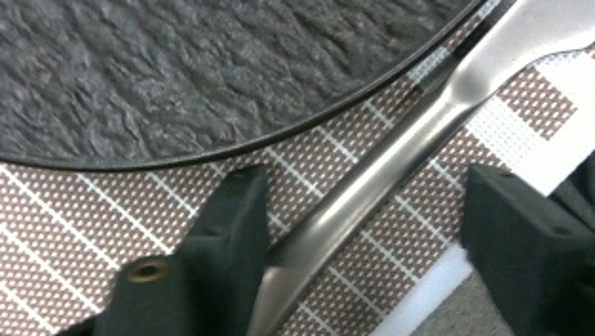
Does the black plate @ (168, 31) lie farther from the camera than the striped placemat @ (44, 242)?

no

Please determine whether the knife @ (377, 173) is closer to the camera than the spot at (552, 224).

no

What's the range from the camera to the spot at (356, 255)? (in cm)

roughly 11 centimeters

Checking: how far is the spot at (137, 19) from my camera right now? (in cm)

roughly 9 centimeters

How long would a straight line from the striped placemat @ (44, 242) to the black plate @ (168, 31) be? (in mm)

roughly 67 millimeters

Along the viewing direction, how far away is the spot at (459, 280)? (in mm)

roughly 108 millimeters

